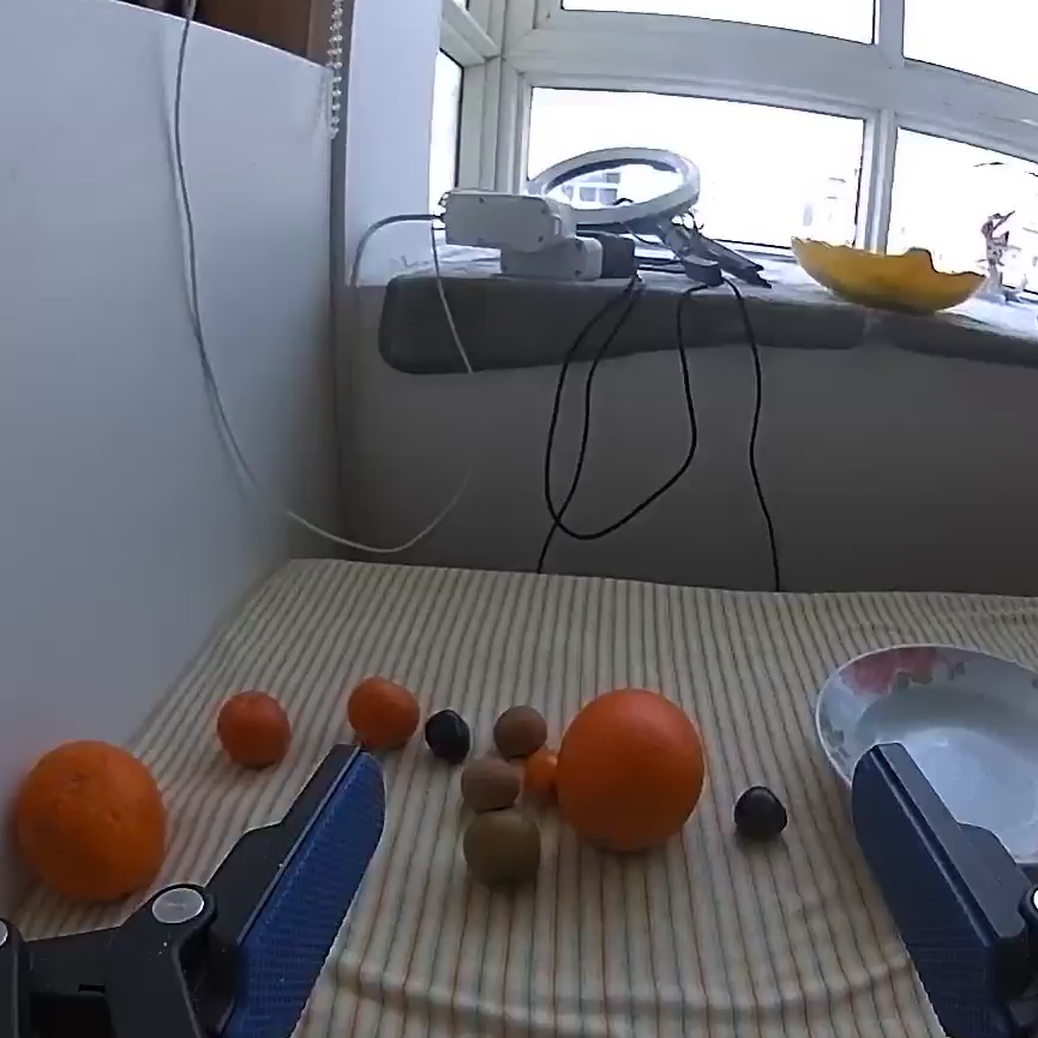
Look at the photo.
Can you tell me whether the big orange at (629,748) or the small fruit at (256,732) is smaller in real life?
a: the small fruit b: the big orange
a
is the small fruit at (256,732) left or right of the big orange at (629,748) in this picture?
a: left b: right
a
